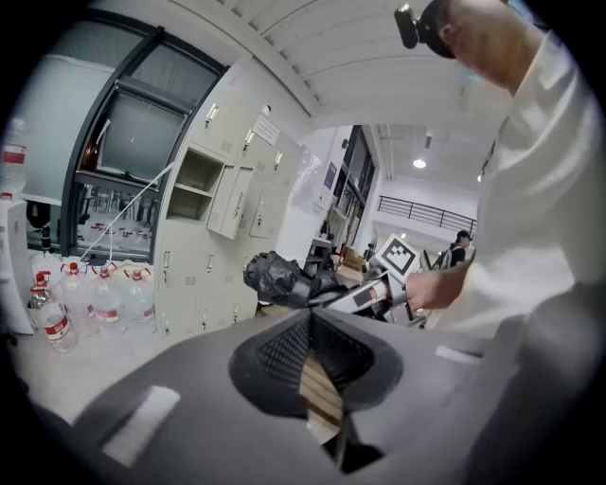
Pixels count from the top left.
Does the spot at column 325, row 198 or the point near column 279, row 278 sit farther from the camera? the spot at column 325, row 198
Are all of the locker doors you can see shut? No, at least one locker door is hanging open.
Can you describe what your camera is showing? I see a room with pale lockers, large clear bottles on the floor by a window, and a person in a white top on the right holding a device with a black-and-white square marker, with dark gripper fingers in the foreground.
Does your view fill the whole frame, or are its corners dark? The corners are dark, as the wide-angle lens gives a rounded view.
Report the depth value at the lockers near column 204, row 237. approximately 80.6cm
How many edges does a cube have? A cube has 12 edges.
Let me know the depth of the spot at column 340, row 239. approximately 306.3cm
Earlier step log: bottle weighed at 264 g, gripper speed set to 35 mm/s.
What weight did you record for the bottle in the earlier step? 264 g
